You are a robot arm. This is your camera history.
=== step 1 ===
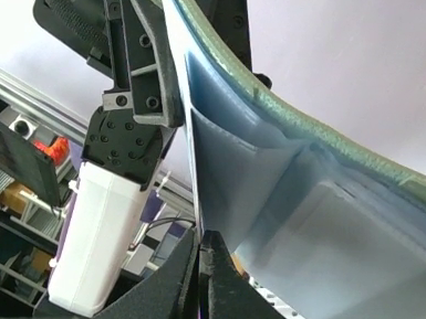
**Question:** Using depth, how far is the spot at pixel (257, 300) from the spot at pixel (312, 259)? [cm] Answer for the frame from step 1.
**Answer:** 6.4 centimetres.

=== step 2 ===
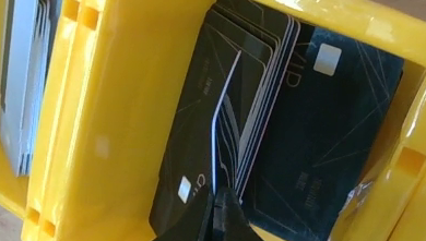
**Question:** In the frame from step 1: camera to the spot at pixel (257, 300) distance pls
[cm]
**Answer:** 8.8 centimetres.

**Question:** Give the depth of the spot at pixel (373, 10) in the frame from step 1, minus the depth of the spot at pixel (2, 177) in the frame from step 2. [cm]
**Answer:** 30.9 centimetres.

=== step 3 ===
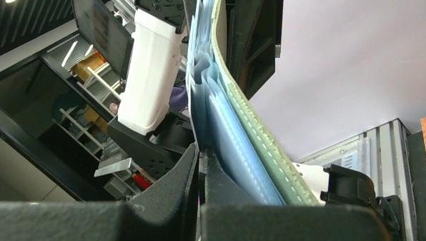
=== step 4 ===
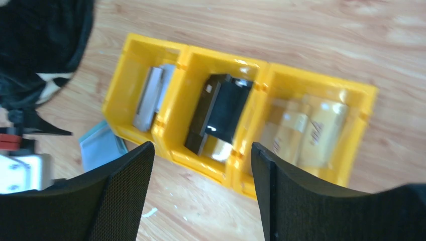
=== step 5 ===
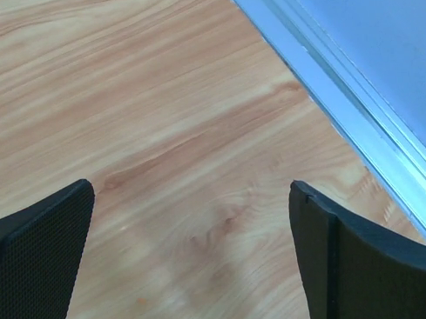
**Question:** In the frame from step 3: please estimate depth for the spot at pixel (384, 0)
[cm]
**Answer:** 52.5 centimetres.

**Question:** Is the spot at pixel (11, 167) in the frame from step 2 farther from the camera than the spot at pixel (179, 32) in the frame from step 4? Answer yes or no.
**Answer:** No.

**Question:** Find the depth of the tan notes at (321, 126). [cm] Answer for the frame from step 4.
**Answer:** 29.8 centimetres.

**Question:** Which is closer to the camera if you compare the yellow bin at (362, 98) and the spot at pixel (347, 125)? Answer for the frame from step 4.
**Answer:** The yellow bin at (362, 98).

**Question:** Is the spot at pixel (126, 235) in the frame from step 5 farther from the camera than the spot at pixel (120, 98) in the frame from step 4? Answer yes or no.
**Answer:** No.

